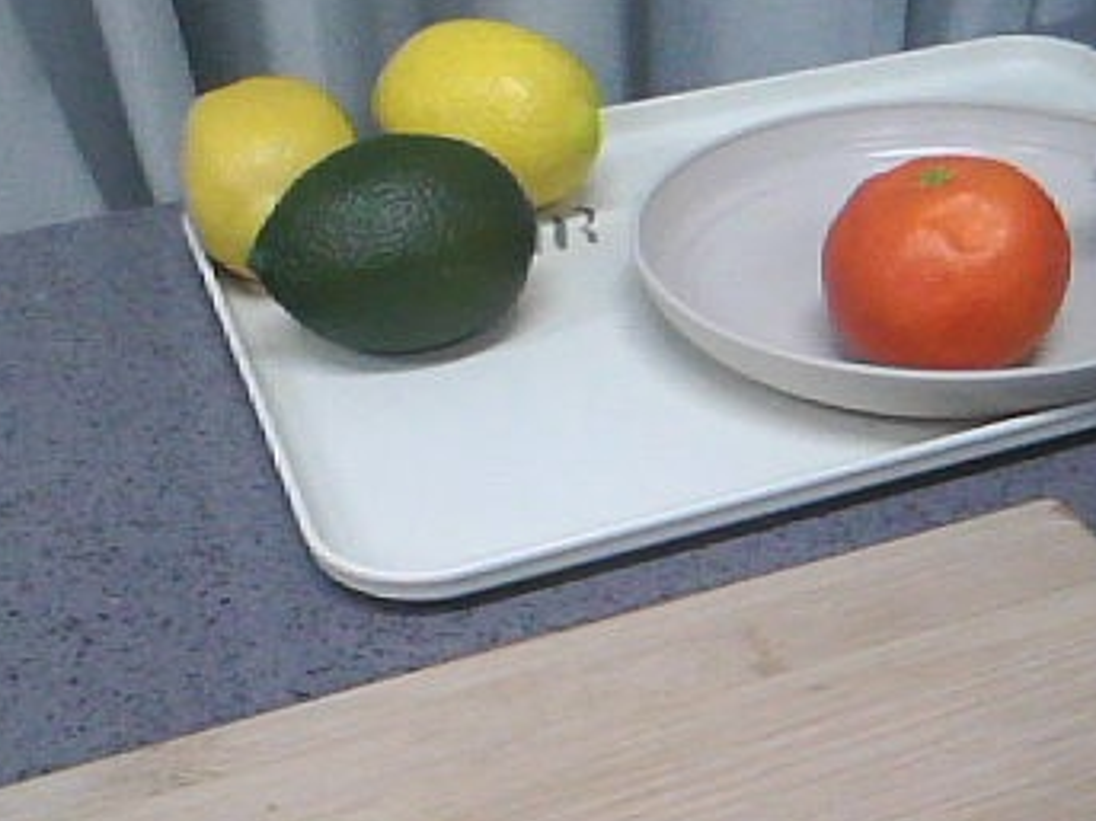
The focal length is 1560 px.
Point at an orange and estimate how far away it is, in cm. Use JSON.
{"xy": [944, 260], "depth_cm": 43.2}
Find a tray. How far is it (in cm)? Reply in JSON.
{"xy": [583, 436], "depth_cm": 46.4}
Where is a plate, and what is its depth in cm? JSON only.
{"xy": [730, 228], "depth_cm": 55.7}
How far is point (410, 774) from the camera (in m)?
0.341
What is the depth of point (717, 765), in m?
0.340
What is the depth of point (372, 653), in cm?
39.6
